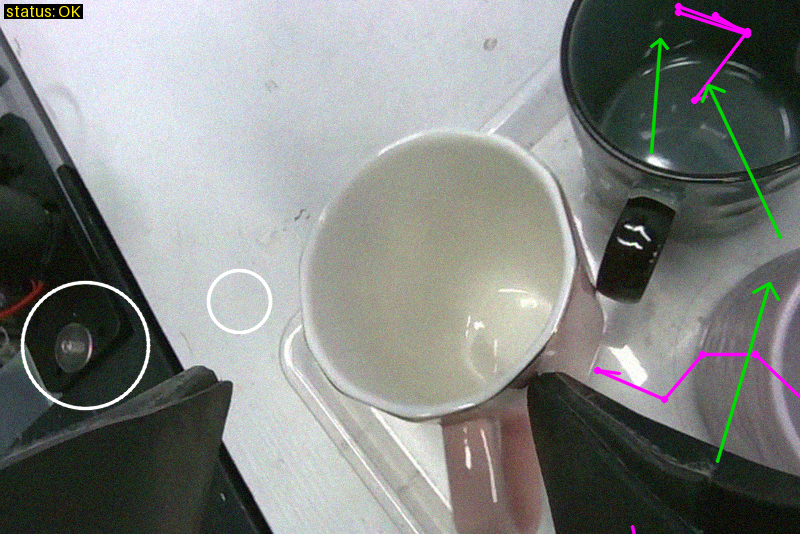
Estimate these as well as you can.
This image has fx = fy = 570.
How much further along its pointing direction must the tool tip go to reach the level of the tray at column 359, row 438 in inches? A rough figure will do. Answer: 2
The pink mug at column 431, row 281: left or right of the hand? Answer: right
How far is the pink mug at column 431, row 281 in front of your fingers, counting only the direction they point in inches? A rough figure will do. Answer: 2
